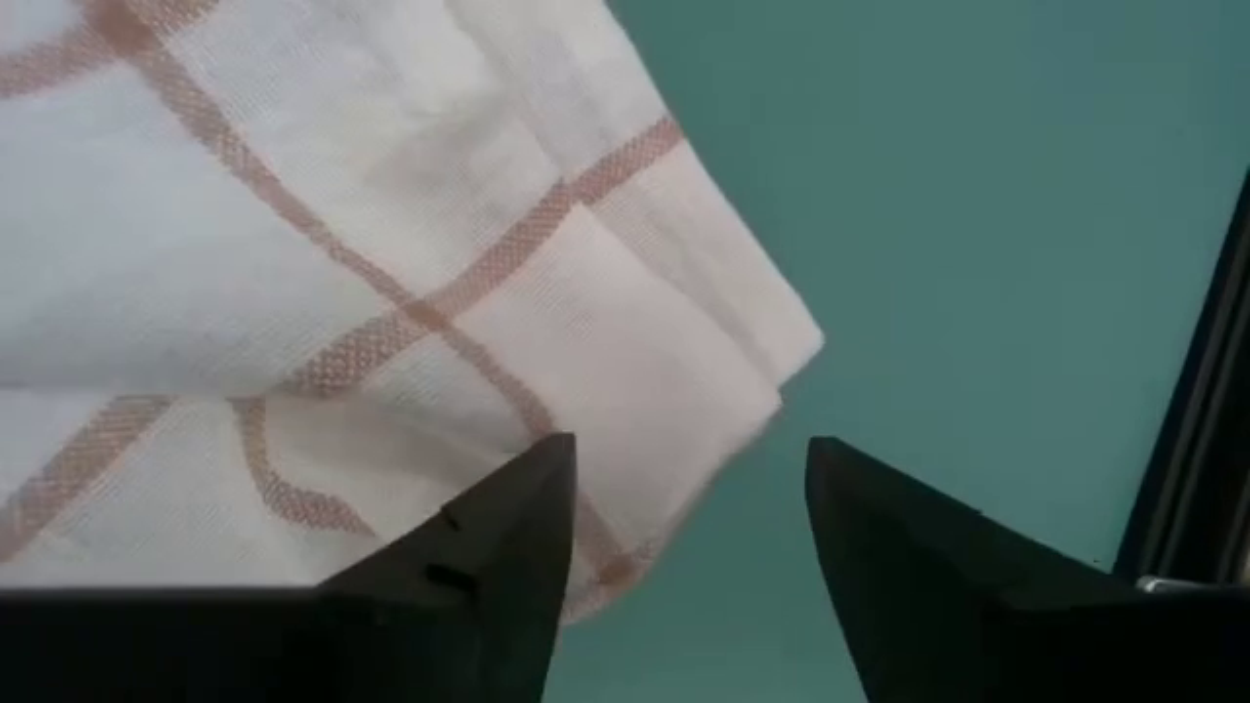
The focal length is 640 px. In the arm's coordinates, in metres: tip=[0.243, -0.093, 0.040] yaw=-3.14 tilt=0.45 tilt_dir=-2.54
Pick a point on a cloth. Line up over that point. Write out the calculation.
Cloth: at (383, 256)
Where the gripper would land: (635, 431)
Error right in the picture ≈ -0.048 m
Error up in the picture ≈ 0.035 m
Picture right, in the arm's axes = (cos(yaw), sin(yaw)) = (cos(-3.14), sin(-3.14)) = (-1.000, -0.002)
Picture up, in the arm's axes = (-sin(yaw), cos(yaw)) = (0.002, -1.000)
Move = error right × picture right + error up × picture up = -0.048 × (-1.000, -0.002) + 0.035 × (0.002, -1.000) = (0.048, -0.035) m
Goal = tip + move = (0.243, -0.093) + (0.048, -0.035) = (0.291, -0.128) m
Distance to move = √(0.048² + (-0.035)²) = 0.059 m
Lined up already (within 0.02 m)? 0.059 ≥ 0.02, so no
